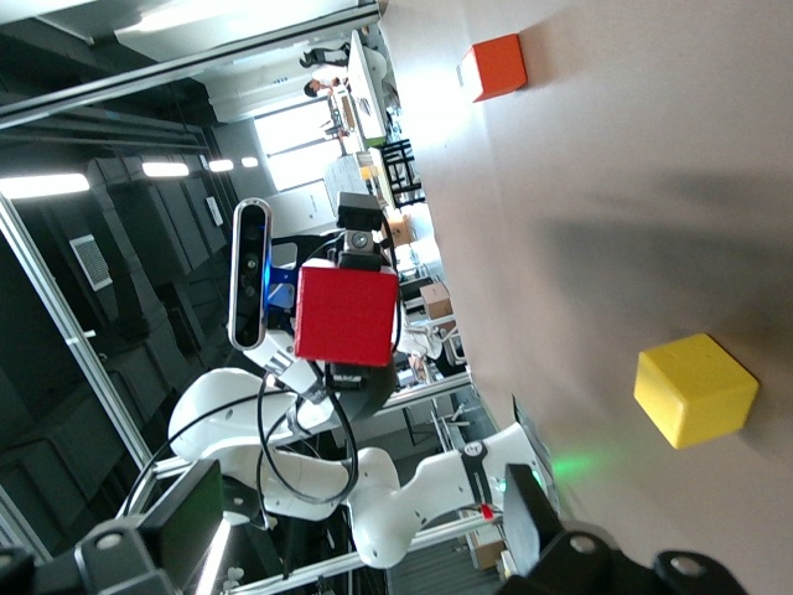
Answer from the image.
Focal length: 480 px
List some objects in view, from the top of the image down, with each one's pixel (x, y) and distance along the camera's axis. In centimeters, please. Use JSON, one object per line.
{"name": "orange cube", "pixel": [491, 68], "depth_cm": 47.0}
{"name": "yellow cube", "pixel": [694, 392], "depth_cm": 28.2}

